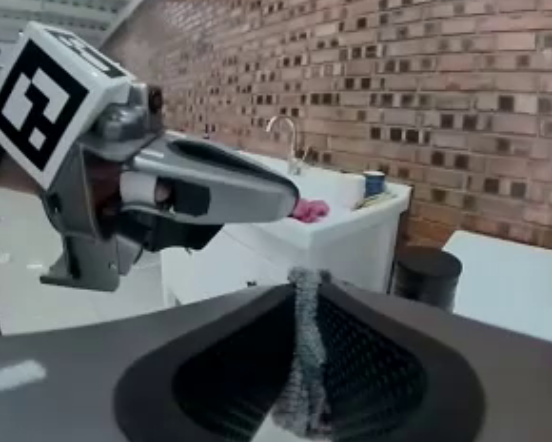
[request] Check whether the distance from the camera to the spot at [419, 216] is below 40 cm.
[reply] No.
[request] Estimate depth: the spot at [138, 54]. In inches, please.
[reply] Roughly 114.1 in from the viewpoint.
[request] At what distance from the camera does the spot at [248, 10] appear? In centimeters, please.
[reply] It's roughly 128.2 cm from the lens.
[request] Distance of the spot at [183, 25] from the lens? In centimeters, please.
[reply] Estimated at 190.3 cm.
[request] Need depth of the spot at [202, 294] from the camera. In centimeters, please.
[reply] Somewhere near 109.1 cm.
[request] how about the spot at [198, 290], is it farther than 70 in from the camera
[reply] No.
